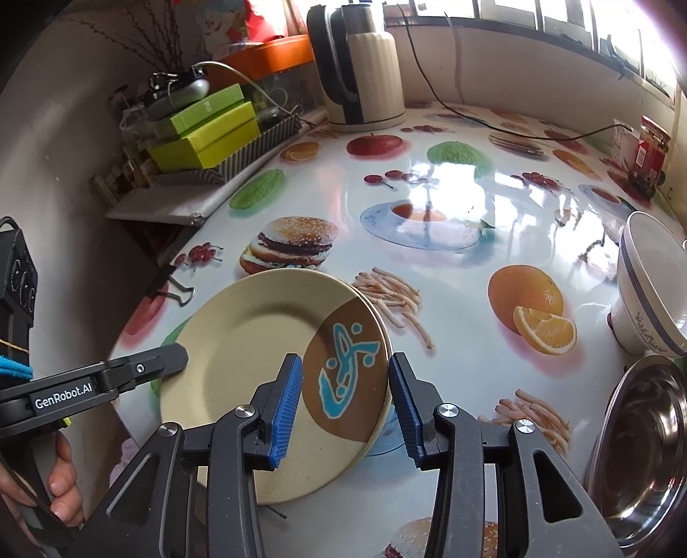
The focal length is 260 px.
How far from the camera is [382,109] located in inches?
13.98

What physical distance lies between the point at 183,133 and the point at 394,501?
21.72 inches

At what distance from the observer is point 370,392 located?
12.0 cm

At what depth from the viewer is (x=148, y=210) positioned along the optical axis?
445 mm

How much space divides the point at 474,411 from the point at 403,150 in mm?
325

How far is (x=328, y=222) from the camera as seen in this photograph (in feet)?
0.82

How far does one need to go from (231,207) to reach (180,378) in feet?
0.80

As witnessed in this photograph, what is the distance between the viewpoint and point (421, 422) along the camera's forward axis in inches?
2.82

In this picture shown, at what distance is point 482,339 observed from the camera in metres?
0.15

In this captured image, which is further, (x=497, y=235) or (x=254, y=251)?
(x=254, y=251)

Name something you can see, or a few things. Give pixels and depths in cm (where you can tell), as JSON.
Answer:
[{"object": "steel bowl", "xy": [644, 451]}, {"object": "blue band", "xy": [639, 293]}, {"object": "red jar", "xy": [653, 146]}, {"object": "top plate", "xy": [258, 356], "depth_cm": 15.4}, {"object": "kettle", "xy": [361, 77], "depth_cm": 30.8}]

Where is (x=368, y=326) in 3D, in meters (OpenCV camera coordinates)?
(0.013, 0.019, 0.140)

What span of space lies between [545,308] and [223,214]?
1.196 ft

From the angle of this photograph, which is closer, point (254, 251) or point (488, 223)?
point (488, 223)

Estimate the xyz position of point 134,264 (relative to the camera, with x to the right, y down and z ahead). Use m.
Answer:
(-0.812, -0.105, 0.789)

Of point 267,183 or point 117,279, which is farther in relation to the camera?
point 117,279

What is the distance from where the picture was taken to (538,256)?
176 millimetres

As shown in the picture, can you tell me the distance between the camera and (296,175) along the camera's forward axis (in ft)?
1.08
